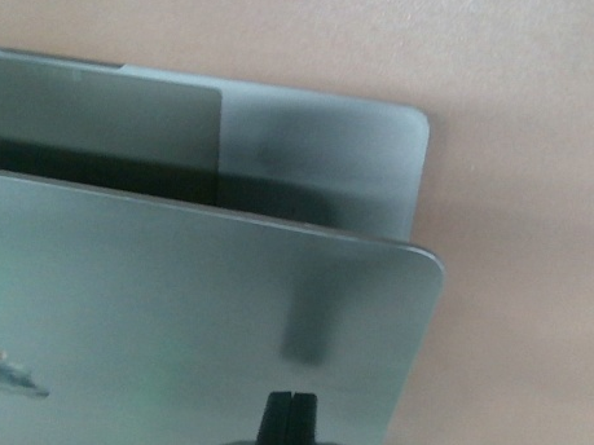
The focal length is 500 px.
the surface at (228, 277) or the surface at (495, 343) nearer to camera surface at (228, 277)
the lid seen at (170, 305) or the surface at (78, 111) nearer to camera lid seen at (170, 305)
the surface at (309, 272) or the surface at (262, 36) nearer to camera surface at (309, 272)
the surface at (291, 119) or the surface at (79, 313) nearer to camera surface at (79, 313)
